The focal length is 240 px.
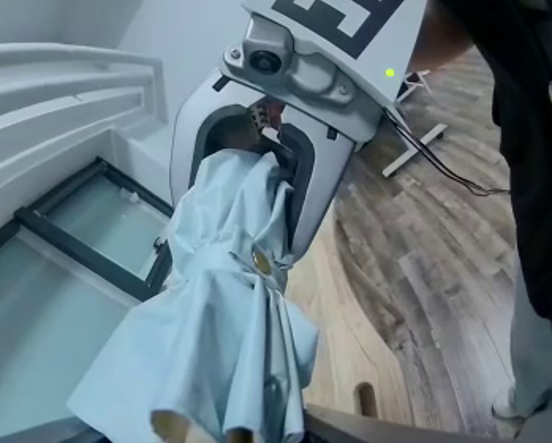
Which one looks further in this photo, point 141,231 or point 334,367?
point 141,231

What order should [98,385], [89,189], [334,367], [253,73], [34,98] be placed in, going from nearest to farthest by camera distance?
[98,385], [253,73], [334,367], [34,98], [89,189]

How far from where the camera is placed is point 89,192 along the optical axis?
143.2 centimetres

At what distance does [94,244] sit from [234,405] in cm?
156.8

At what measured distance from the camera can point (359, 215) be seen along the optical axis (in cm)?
185.2

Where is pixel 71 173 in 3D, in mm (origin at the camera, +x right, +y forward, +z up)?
(-1370, 1319, 433)

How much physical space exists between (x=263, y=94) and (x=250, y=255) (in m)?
0.102

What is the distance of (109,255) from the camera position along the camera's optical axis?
123.4cm

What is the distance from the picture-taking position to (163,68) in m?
2.225

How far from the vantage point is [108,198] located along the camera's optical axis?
1.541m

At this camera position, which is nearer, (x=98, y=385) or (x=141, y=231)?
(x=98, y=385)

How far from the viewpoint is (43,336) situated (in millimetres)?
645

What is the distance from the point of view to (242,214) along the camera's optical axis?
5.64 inches

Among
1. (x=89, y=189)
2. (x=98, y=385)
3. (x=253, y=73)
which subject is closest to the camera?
(x=98, y=385)

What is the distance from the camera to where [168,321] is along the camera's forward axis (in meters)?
0.084

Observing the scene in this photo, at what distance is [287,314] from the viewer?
109 mm

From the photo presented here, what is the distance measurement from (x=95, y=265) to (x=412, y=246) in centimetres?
175.9

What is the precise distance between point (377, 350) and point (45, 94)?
66.16 inches

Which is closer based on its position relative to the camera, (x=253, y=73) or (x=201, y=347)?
(x=201, y=347)

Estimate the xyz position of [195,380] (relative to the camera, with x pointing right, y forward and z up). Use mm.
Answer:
(-23, 62, -50)

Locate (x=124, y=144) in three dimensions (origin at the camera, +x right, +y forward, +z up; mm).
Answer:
(-1104, 1622, 657)

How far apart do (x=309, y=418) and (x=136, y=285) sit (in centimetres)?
139.4

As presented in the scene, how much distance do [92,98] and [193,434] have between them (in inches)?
85.24
